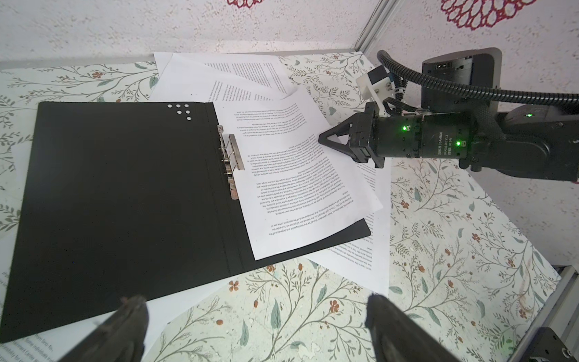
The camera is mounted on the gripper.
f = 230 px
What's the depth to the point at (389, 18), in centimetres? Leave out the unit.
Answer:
74.2
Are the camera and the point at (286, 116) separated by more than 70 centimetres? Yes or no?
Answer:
no
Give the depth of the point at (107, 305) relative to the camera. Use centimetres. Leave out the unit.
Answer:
23.6
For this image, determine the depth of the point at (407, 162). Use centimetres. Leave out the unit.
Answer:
56.6
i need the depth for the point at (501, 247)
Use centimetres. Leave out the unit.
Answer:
53.5
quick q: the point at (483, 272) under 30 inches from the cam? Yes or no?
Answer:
yes
